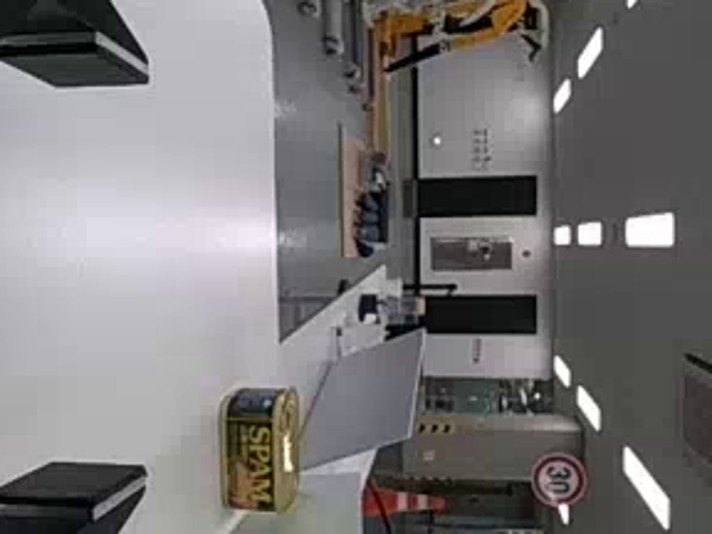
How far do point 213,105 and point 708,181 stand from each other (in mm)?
4208

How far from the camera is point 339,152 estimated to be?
4718 mm

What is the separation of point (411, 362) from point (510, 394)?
9.885m

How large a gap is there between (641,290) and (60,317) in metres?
5.669

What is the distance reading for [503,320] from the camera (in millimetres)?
10133

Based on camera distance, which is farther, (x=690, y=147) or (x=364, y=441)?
(x=690, y=147)

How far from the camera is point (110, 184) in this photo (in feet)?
1.083

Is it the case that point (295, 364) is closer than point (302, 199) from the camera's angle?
Yes

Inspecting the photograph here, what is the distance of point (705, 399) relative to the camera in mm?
3643

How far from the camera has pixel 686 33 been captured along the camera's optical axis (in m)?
4.050

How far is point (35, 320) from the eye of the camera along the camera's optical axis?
27.3cm

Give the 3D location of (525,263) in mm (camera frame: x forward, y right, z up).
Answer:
(9915, 3225, 70)

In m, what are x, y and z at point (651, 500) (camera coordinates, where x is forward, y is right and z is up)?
(4.715, 2.765, -2.193)

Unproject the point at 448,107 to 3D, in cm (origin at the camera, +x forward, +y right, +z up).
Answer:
(988.9, 174.6, 297.4)

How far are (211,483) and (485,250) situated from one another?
32.814ft

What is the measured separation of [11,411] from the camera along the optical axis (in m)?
0.257

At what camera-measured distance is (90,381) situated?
307 mm

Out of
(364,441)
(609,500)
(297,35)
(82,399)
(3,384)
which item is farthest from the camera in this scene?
(609,500)

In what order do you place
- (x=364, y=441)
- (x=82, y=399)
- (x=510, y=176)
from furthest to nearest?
(x=510, y=176), (x=364, y=441), (x=82, y=399)

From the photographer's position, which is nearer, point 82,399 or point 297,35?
point 82,399

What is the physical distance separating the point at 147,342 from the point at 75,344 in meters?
0.064

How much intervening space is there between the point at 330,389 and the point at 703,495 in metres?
3.928

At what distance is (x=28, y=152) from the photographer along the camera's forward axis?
0.273 meters
